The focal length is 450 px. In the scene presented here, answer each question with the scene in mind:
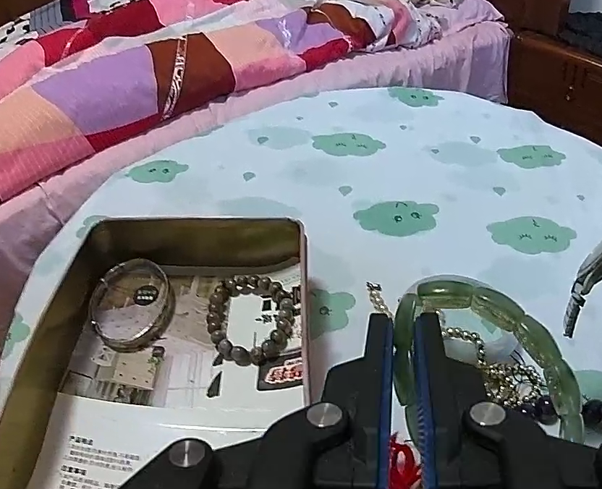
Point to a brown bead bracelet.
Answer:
(251, 317)

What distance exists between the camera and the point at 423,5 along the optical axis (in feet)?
4.601

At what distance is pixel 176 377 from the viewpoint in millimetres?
242

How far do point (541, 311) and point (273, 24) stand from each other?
1.032 meters

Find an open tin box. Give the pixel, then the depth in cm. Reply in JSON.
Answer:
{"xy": [32, 364], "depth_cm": 20.1}

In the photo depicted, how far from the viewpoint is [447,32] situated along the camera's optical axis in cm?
128.2

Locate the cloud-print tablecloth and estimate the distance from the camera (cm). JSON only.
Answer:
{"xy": [467, 162], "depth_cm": 39.2}

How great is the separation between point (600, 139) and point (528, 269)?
128.3 centimetres

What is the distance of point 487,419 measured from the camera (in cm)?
7.2

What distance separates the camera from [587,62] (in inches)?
44.21

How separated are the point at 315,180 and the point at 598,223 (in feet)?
0.814

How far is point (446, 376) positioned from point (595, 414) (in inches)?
6.61

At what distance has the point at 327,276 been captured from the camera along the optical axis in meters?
0.304

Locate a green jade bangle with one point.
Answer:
[546, 350]

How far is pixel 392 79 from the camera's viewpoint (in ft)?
3.571

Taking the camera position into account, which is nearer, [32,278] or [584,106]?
[32,278]

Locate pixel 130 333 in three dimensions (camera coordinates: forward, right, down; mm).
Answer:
(266, -110, 57)

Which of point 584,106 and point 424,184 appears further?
point 584,106

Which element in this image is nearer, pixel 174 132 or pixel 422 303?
pixel 422 303

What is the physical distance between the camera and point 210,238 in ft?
0.966

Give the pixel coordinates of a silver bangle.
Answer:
(132, 304)

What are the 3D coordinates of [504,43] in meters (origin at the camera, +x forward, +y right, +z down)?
(1.311, 0.683, -0.700)
